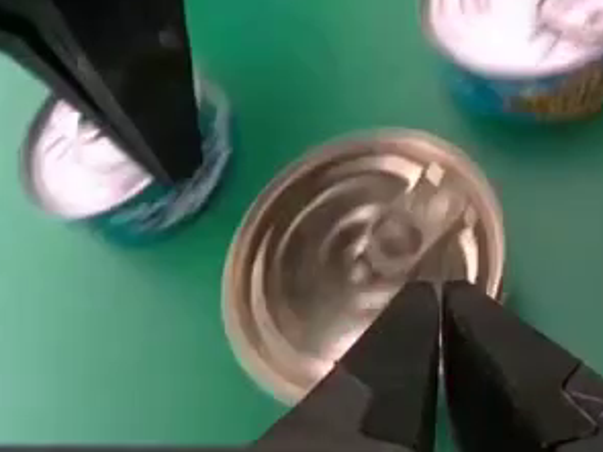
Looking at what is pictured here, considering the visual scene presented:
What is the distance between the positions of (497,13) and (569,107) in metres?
0.04

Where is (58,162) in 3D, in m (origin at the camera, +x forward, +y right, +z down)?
(0.284, -0.099, -0.026)

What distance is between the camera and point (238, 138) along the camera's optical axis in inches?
11.47

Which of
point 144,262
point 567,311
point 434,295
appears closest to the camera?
point 434,295

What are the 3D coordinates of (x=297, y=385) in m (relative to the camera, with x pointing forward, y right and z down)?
(0.179, 0.000, 0.042)

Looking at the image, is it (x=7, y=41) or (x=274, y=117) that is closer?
(x=7, y=41)

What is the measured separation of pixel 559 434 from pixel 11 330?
279mm

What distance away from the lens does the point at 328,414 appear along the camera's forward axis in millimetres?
64

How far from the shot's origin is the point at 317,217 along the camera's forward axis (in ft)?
0.65

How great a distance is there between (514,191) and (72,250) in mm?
190

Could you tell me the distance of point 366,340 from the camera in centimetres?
8.1

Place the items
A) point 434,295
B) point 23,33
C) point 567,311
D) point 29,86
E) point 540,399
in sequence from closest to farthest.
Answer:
point 540,399, point 434,295, point 23,33, point 567,311, point 29,86

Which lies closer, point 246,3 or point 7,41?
point 7,41

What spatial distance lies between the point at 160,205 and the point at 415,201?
0.12m

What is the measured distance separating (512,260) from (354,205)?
62mm

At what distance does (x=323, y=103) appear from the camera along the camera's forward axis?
28.1cm

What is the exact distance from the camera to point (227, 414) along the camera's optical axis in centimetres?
23.8

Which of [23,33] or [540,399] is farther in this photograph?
[23,33]

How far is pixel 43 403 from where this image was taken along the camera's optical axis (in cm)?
27.2

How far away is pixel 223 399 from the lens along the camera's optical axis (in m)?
0.24

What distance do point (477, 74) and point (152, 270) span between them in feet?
0.49

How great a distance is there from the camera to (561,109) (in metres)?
0.22

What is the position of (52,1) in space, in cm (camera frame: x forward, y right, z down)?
(16.2, -5.9, -5.4)
